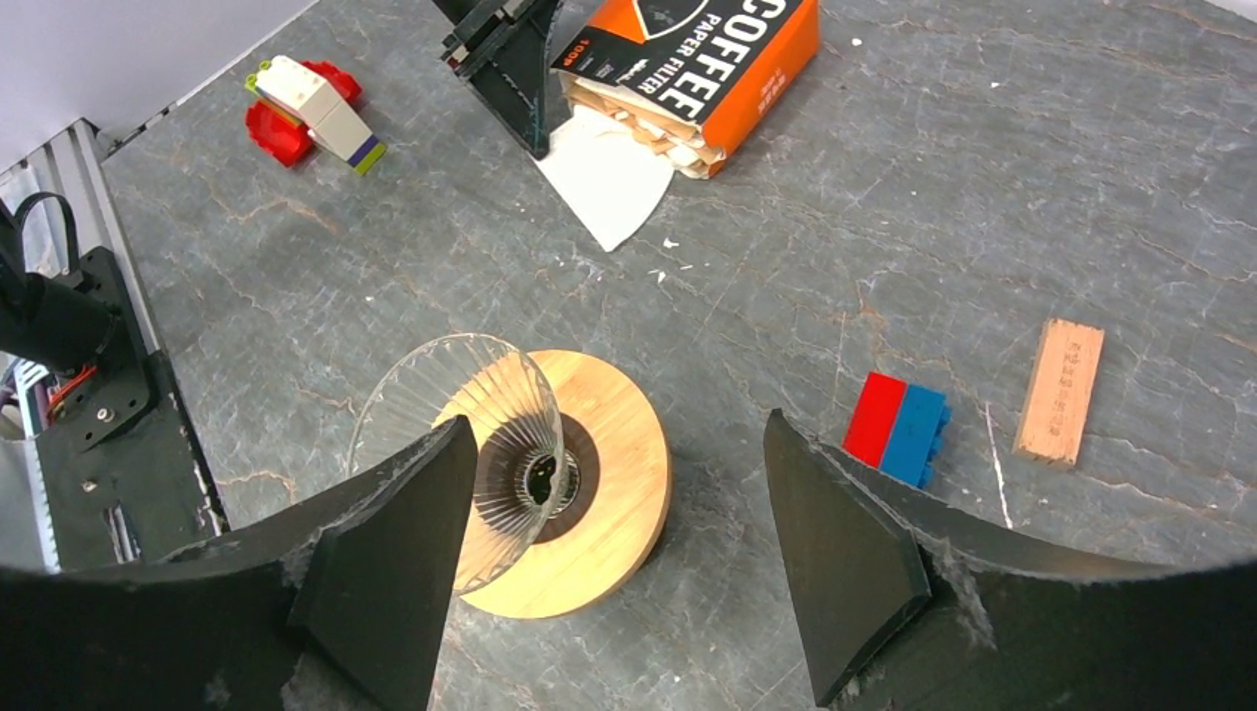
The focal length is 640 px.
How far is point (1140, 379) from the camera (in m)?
0.32
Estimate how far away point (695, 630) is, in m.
0.33
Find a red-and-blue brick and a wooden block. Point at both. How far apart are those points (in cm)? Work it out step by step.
Red-and-blue brick: pixel (901, 418), depth ≈ 31.5 cm
Wooden block: pixel (1062, 376), depth ≈ 32.0 cm
Difference in the image plane ≈ 8.6 cm
Depth difference = 32.0 − 31.5 = 0.5 cm
Straight-line distance = √(difference in the image plane² + depth difference²) = √(8.6² + 0.5²) = 8.6 cm
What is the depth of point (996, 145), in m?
0.39
